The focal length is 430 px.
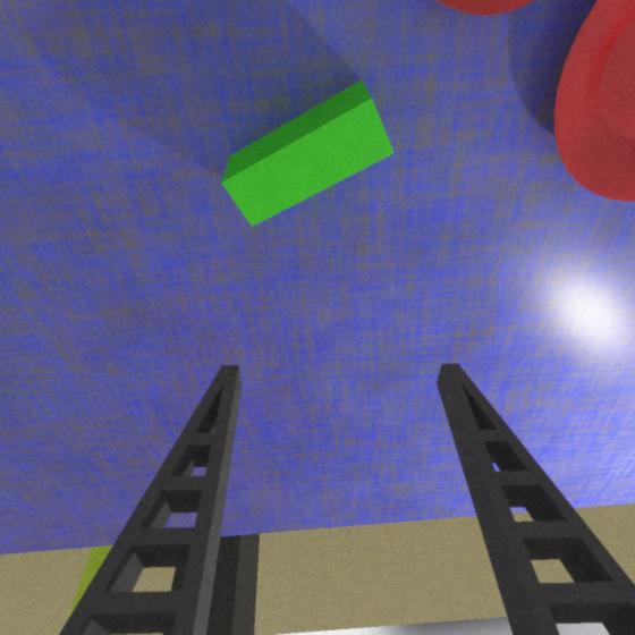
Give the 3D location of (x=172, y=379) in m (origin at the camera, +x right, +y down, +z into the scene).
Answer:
(-0.135, 0.058, 0.403)

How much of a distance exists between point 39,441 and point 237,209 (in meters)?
0.351

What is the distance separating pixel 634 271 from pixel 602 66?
173 millimetres

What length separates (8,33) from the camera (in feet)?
0.750

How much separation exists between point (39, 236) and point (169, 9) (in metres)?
0.176

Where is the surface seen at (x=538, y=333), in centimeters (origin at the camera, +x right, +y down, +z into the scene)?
(19.8, 1.5, 38.7)

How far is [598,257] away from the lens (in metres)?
0.337

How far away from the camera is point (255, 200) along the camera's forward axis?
25.0 centimetres

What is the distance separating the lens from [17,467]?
1.583ft

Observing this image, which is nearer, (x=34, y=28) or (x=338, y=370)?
(x=34, y=28)

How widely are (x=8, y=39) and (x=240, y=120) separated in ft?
0.414

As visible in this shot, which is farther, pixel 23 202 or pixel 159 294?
pixel 159 294

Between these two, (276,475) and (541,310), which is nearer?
(541,310)

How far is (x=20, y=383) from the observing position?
39.8 cm

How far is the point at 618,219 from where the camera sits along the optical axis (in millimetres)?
316

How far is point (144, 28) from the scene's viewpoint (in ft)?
0.755

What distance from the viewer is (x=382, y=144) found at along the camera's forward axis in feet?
0.763
